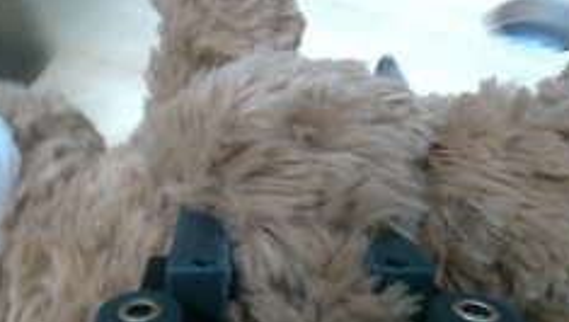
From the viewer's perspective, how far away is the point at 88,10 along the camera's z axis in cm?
34.3

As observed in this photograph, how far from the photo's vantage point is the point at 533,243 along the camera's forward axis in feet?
0.329

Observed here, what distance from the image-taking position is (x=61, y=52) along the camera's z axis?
31.7 centimetres

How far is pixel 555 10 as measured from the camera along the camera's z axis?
0.309m

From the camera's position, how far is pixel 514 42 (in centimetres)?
29.4

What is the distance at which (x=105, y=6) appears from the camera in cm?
34.6

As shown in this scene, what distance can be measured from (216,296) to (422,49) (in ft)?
0.805

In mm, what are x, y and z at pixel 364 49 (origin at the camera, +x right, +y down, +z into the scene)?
(42, -60, 298)

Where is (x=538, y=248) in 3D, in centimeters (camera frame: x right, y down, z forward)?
(4.6, 1.6, 10.0)

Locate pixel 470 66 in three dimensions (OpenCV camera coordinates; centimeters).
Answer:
(9.3, -4.7, 28.3)

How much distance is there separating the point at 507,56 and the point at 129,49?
0.681ft

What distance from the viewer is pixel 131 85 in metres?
0.292

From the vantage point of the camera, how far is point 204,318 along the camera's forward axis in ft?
0.251

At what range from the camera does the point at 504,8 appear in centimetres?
31.3

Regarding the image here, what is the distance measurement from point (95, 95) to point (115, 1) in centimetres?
9.2
